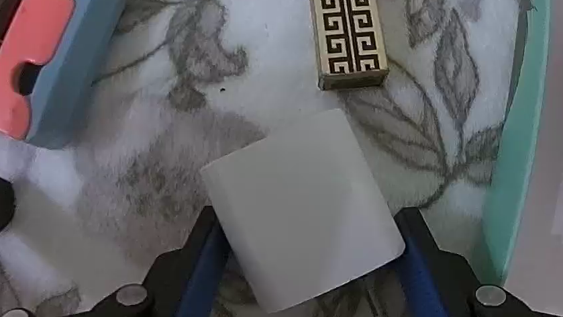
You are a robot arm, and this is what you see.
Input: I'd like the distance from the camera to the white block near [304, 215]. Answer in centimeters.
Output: 9.8
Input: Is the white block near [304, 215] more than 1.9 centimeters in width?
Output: yes
